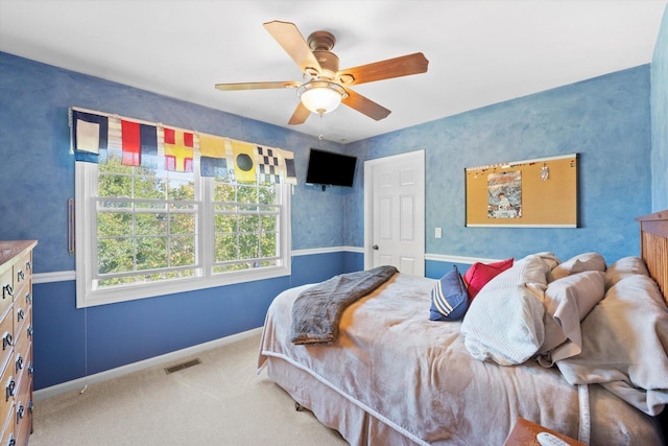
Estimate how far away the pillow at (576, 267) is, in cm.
162.6
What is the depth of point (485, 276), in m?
1.764
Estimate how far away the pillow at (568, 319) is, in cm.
112.6
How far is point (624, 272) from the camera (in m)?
1.553
